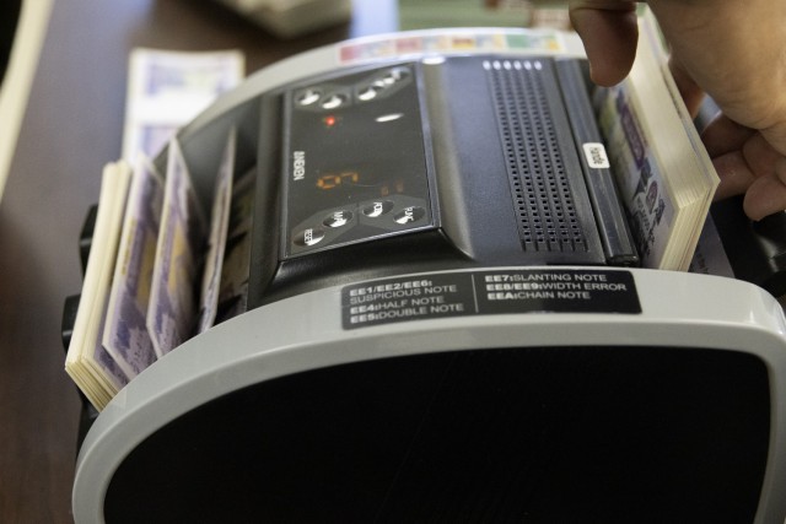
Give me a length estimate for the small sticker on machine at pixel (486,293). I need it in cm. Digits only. 12.3
